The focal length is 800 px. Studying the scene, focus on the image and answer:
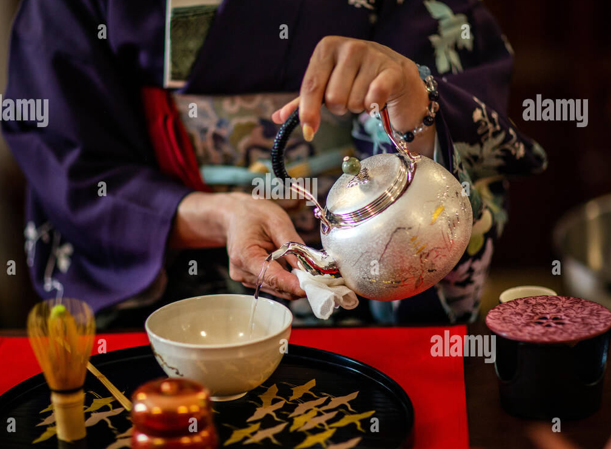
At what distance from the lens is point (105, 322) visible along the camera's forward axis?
3.59ft

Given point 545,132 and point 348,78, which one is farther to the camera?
point 545,132

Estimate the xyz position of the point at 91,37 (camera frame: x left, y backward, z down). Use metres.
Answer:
(0.29, -1.07, -0.25)

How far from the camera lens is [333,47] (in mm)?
706

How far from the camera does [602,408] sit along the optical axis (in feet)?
2.37

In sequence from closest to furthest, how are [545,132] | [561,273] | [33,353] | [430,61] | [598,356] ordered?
1. [598,356]
2. [33,353]
3. [430,61]
4. [561,273]
5. [545,132]

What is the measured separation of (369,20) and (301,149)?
19cm

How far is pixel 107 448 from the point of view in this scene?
0.64m

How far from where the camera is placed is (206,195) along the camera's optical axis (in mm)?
1005

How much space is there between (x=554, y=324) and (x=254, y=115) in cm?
53

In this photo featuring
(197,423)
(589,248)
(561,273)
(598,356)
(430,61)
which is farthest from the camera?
(561,273)

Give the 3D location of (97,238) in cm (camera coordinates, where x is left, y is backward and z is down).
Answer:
(28, -107, 2)

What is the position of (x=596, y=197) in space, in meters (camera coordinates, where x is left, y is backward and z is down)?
(-0.95, -2.65, -0.09)

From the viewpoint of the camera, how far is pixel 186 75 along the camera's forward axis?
3.46 feet

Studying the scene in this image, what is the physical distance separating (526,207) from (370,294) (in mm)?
2093

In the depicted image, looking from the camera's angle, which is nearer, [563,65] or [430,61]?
[430,61]

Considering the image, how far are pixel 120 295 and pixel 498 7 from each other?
6.06 feet

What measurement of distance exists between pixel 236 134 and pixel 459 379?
0.47m

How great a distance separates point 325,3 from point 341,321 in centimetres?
43

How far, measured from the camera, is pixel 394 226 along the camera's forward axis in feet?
2.15

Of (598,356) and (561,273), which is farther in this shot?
(561,273)

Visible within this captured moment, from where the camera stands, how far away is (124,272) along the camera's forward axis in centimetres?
107

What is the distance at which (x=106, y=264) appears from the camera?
1.09 meters
